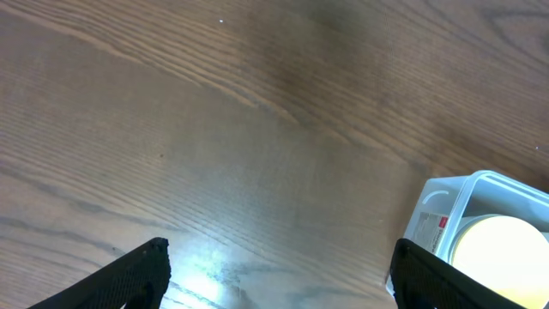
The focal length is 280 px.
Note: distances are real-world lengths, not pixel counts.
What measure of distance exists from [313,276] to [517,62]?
0.420 meters

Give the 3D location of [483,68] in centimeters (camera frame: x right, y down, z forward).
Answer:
(29.6, -12.4, 39.4)

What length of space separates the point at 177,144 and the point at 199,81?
0.087 m

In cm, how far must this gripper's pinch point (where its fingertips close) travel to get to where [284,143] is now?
27.7

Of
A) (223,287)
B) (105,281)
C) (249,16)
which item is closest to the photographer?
(105,281)

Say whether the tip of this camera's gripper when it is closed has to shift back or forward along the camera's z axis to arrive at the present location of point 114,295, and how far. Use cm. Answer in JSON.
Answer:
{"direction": "back", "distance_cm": 2.9}

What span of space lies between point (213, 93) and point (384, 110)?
0.763 ft

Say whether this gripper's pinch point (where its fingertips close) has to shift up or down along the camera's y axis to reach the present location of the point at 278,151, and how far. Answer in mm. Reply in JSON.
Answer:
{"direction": "up", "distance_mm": 38}

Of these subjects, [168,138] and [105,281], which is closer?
[105,281]

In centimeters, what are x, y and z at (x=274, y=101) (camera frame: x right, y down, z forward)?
(-0.2, -7.1, 37.1)

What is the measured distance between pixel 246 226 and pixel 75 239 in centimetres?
21.3

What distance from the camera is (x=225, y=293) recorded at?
1.154ft

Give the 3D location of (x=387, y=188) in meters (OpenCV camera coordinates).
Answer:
(0.150, 0.045, 0.374)

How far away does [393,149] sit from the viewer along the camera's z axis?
37.8 cm

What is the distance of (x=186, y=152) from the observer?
35.9cm

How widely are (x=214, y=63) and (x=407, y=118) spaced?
0.889 ft

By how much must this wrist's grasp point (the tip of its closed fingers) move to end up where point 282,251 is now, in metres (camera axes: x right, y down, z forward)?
(0.009, 0.091, 0.264)

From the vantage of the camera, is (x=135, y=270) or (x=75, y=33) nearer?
(x=135, y=270)

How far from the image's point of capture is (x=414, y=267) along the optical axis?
0.258 ft

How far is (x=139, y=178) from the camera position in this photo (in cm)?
35.2

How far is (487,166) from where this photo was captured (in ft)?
1.266

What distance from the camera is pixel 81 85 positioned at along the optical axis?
0.355m

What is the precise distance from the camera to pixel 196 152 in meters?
0.360

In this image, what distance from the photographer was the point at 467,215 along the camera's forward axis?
37.5 centimetres

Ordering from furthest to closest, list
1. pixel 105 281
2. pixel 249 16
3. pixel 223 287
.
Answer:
pixel 249 16 → pixel 223 287 → pixel 105 281

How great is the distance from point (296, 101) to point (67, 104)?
29.4cm

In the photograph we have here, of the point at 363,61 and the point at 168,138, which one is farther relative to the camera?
the point at 363,61
